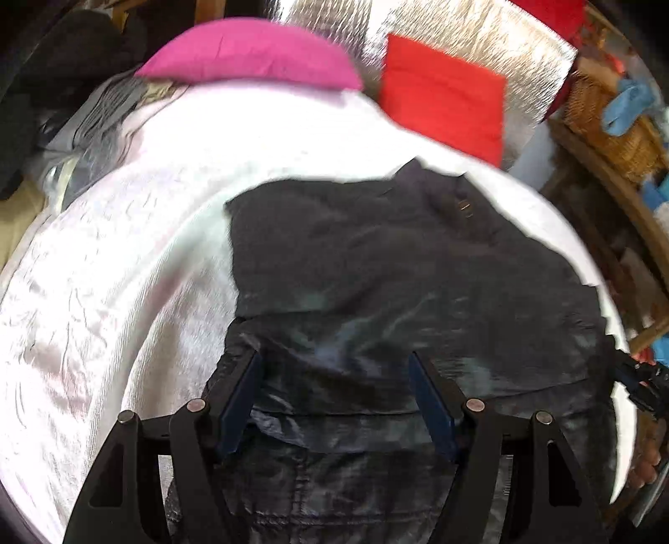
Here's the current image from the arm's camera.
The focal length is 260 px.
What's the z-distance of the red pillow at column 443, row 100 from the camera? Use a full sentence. From the viewpoint of this photo, the red pillow at column 443, row 100 is 558 mm away.
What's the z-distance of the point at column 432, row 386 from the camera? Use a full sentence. The image puts the point at column 432, row 386 at a depth of 87 mm.
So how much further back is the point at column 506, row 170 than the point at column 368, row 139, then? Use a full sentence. Along the optical axis, the point at column 506, row 170 is offset behind the point at column 368, row 139 by 351 mm.
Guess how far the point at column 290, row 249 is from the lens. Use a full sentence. The point at column 290, row 249 sits 182 mm from the camera.
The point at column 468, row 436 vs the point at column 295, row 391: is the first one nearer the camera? Yes.
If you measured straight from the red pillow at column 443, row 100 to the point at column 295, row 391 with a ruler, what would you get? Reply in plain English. Straight-line distance, the red pillow at column 443, row 100 to the point at column 295, row 391: 815 mm.
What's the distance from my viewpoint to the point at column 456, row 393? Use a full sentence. The camera is separated from the point at column 456, row 393 by 81 mm.
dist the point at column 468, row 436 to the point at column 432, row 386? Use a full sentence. The distance from the point at column 468, row 436 to the point at column 432, row 386 is 27 mm.
